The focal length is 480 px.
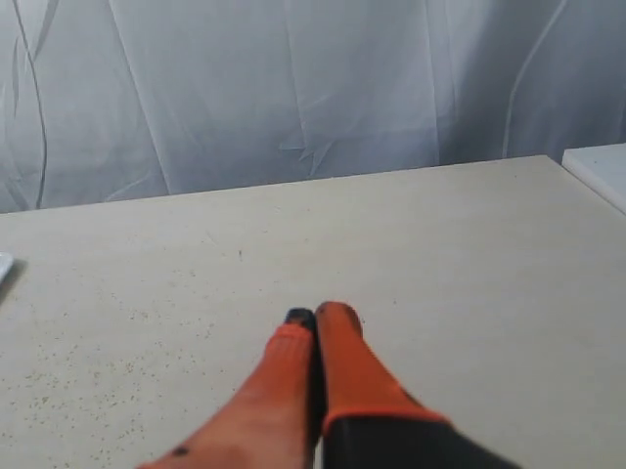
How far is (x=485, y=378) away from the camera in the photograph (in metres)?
0.38

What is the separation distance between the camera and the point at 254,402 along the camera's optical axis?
0.08 metres

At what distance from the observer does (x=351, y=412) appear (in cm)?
7.3

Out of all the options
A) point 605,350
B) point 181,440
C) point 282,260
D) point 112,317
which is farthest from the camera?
point 282,260

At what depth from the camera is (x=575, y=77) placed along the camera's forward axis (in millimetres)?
770

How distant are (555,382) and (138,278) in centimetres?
41.6

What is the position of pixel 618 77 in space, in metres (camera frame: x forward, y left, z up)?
(0.772, -0.488, 0.217)

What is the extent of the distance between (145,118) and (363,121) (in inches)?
14.03

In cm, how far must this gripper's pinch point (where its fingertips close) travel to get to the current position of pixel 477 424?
27.5

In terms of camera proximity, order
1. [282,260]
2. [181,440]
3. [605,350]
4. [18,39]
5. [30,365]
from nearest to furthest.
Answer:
[181,440] → [605,350] → [30,365] → [282,260] → [18,39]

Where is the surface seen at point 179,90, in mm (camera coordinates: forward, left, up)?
(765, 209, 196)

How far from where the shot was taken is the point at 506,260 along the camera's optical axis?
1.650 feet

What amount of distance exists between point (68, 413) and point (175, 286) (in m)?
0.16

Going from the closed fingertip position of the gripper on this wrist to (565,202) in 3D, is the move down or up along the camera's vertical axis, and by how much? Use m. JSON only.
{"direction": "up", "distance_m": 0.048}

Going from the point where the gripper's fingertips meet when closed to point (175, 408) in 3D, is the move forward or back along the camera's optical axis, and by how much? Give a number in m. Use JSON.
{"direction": "forward", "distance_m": 0.258}

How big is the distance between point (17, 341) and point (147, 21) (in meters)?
0.47

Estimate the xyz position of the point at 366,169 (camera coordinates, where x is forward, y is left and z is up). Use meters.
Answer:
(0.843, -0.096, 0.078)

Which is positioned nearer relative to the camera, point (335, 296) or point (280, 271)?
point (335, 296)

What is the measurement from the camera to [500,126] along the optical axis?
0.81m

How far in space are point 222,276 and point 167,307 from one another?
67 mm

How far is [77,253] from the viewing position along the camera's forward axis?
23.53 inches

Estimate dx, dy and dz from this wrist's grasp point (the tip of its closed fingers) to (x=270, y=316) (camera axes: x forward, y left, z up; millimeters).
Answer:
(342, 41, -64)

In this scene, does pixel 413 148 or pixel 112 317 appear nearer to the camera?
pixel 112 317

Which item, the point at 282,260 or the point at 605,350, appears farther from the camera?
the point at 282,260

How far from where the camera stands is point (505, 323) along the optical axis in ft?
1.39

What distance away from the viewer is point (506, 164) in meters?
0.70

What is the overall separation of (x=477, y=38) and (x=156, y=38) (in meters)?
0.48
